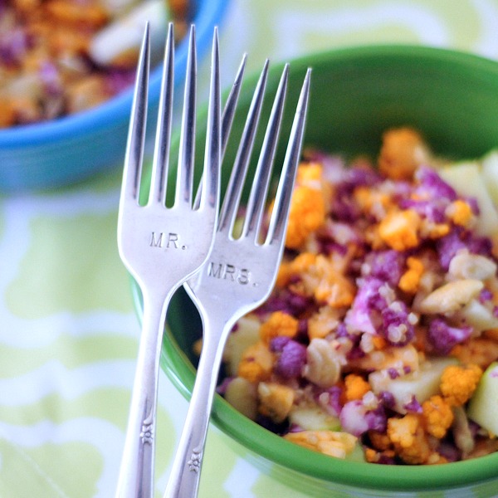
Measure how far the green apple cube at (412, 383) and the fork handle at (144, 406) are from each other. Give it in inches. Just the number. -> 2.9
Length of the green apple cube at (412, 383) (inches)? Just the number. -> 0.9
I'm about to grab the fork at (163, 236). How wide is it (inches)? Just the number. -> 1.0
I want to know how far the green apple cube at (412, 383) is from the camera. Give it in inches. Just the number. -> 11.8
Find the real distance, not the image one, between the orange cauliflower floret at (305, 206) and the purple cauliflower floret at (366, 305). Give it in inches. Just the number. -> 1.5
